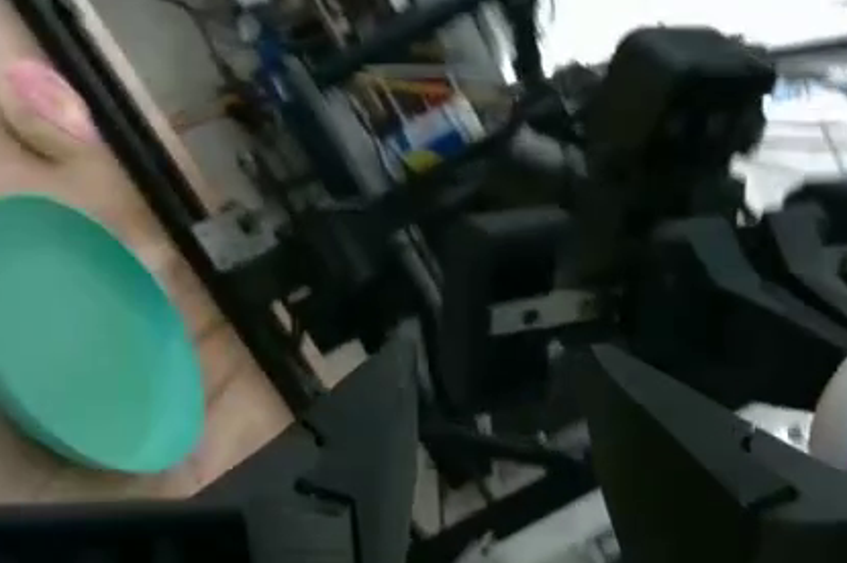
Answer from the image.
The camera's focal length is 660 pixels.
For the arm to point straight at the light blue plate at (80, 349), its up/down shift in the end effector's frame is 0.14 metres down.
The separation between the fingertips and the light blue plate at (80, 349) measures 0.39 metres.
